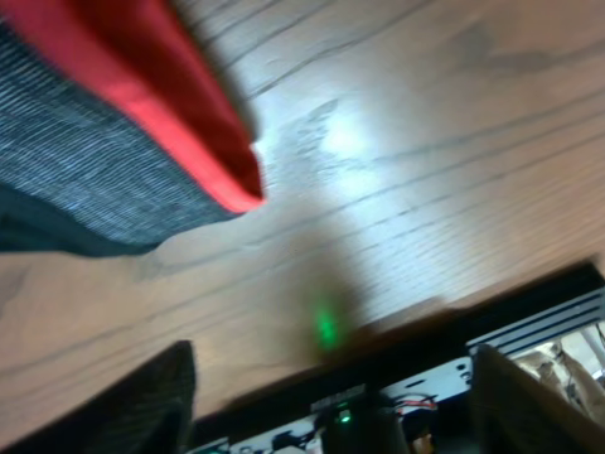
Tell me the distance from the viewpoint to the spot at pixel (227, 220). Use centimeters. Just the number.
18.5
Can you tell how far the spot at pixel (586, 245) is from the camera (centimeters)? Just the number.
24.9
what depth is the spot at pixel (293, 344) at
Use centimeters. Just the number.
28.0
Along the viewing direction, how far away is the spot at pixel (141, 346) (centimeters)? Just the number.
25.3
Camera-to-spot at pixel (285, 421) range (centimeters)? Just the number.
31.0
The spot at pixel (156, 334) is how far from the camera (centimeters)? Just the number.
24.7
